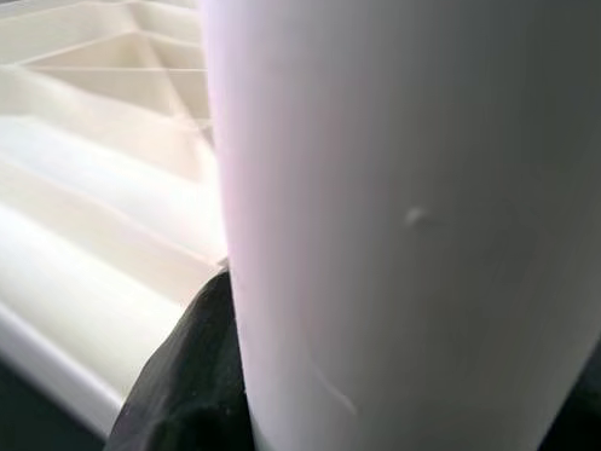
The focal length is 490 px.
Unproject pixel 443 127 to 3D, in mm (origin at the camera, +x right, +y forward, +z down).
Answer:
(13, 46, -9)

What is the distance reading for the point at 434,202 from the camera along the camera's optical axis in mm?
49

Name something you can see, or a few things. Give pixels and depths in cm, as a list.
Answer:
- white tube (421, 210): 5.0 cm

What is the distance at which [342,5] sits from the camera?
0.043 meters

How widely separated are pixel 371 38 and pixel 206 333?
4.2cm

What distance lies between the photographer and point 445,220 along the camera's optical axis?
5.0 centimetres

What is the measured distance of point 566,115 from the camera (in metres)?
0.044

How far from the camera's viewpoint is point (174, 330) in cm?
6.9

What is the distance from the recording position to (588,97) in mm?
43

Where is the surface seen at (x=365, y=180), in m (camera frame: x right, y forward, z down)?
(0.007, 0.050, -0.005)

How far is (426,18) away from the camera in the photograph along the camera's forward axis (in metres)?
0.042

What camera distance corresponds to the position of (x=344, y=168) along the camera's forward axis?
50 mm

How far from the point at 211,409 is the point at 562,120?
1.89 inches

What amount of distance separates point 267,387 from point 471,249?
28mm
